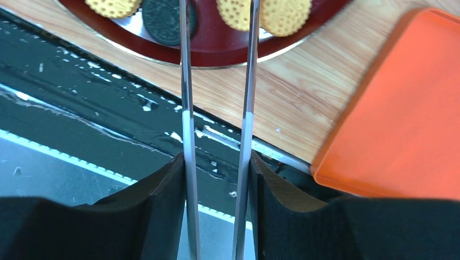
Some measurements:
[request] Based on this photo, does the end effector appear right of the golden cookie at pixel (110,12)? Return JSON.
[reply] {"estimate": true}
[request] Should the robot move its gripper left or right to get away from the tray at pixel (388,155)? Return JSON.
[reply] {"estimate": "left"}
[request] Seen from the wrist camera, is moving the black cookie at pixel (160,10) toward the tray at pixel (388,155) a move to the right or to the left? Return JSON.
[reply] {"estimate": "right"}
